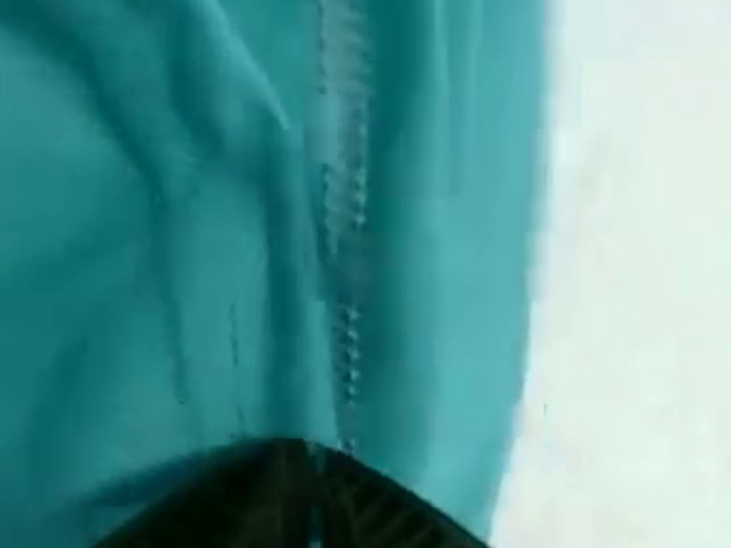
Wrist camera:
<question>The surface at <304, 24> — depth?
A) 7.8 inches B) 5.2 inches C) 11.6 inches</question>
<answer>B) 5.2 inches</answer>
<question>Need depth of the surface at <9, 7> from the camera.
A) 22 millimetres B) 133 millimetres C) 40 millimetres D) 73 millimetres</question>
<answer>B) 133 millimetres</answer>
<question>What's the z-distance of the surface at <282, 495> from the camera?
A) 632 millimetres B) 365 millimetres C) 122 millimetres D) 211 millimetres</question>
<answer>C) 122 millimetres</answer>
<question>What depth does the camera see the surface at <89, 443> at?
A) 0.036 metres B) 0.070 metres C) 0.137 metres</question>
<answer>C) 0.137 metres</answer>
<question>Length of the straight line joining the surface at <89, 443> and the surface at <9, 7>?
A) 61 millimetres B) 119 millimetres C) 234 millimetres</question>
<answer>A) 61 millimetres</answer>
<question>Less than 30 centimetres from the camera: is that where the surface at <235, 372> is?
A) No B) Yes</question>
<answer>B) Yes</answer>
